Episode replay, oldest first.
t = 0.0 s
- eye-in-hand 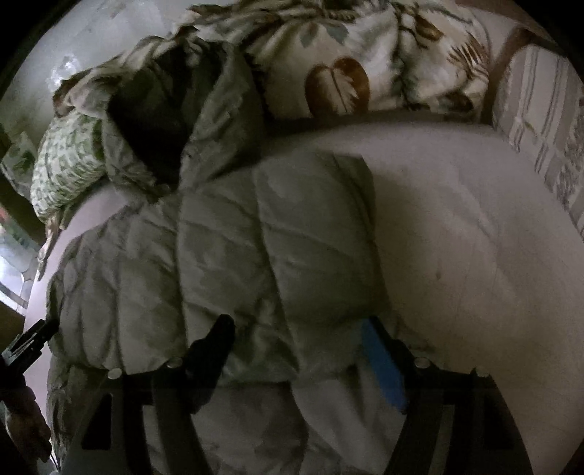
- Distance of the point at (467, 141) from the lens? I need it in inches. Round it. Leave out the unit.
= 11
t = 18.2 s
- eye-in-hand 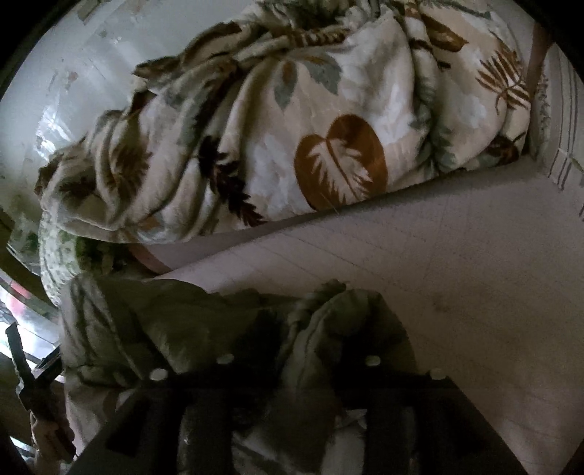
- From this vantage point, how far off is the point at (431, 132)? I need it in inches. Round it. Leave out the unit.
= 7
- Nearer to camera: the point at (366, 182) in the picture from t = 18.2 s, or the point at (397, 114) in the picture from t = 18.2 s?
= point at (397, 114) in the picture from t = 18.2 s
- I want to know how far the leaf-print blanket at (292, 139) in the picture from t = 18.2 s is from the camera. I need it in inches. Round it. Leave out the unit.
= 9
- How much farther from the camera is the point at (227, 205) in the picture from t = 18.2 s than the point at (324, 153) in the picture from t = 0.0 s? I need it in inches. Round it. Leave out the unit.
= 5
